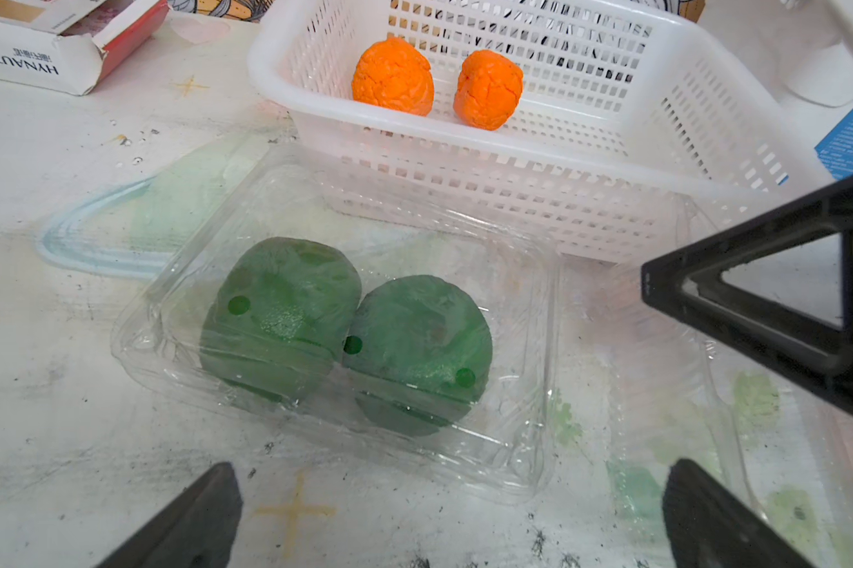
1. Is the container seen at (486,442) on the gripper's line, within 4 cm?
nope
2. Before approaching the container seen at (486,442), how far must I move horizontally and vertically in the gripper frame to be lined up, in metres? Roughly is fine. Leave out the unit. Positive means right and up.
0.01, -0.10
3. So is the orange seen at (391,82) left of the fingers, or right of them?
left
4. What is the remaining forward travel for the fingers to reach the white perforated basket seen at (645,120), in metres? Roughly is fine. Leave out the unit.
0.38
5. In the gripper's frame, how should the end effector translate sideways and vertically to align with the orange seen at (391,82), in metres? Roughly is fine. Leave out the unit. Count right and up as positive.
-0.05, 0.04
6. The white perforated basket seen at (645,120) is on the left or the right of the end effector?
right
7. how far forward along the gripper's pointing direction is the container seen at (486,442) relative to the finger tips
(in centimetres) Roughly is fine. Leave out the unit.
9
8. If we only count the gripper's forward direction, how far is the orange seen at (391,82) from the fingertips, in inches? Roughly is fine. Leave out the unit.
11
